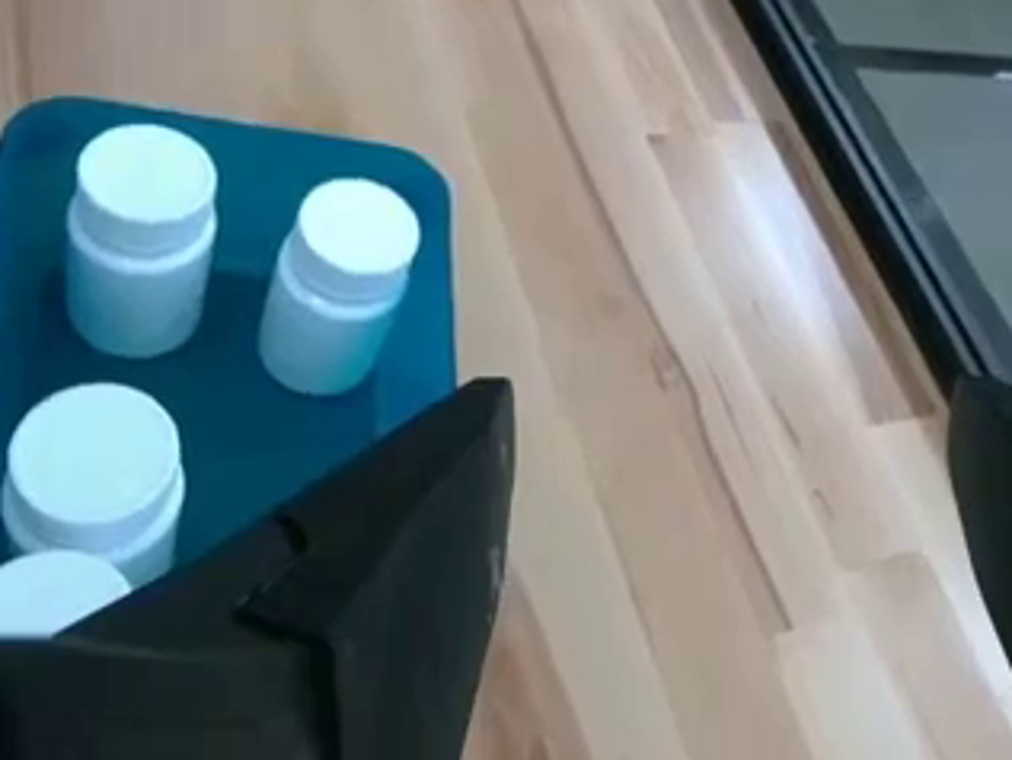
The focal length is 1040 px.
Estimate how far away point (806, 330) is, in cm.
46.2
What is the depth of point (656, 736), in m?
0.329
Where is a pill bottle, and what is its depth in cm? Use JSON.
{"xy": [94, 467], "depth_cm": 23.8}
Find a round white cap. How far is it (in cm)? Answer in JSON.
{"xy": [142, 167], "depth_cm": 28.8}
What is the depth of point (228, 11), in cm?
43.6
